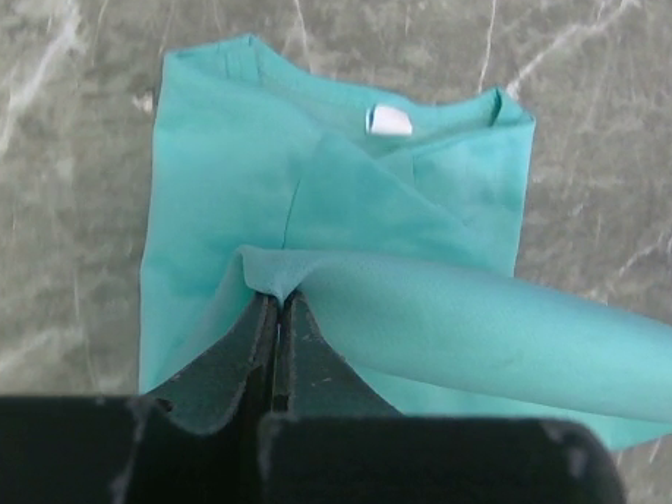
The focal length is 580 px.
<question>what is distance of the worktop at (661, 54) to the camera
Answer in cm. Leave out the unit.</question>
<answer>44.5</answer>
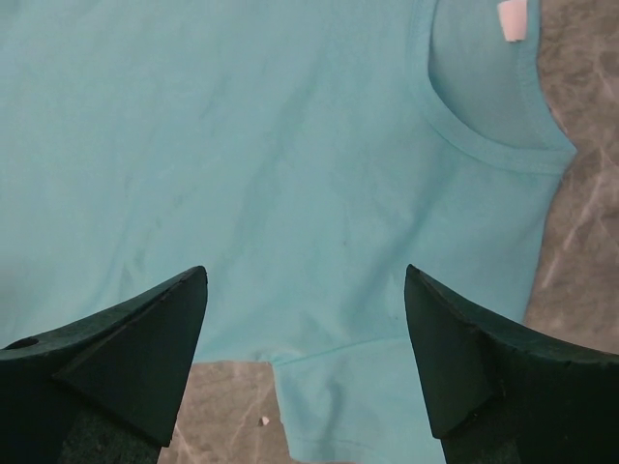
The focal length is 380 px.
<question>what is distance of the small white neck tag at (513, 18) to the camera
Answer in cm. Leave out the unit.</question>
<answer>24.9</answer>
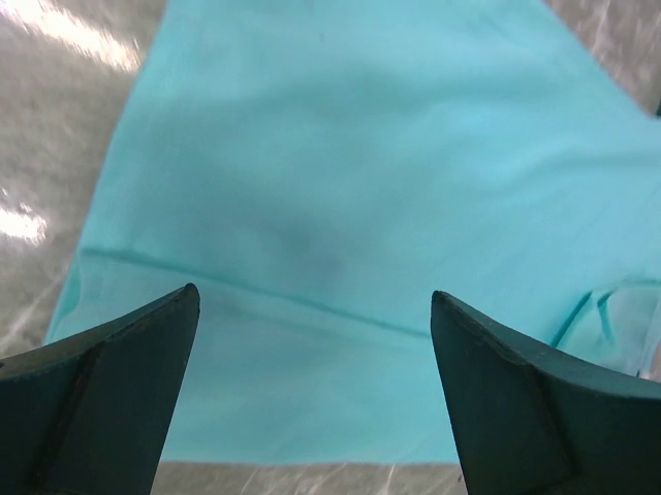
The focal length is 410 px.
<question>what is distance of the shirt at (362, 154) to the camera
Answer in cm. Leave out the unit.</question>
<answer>22.8</answer>
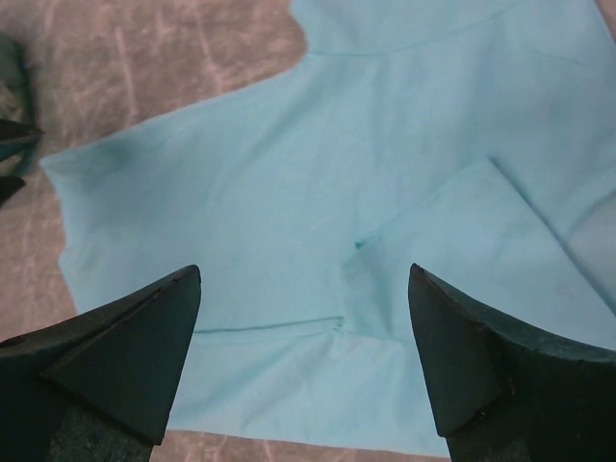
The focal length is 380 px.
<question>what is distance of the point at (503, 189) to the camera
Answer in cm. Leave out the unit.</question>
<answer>26.4</answer>
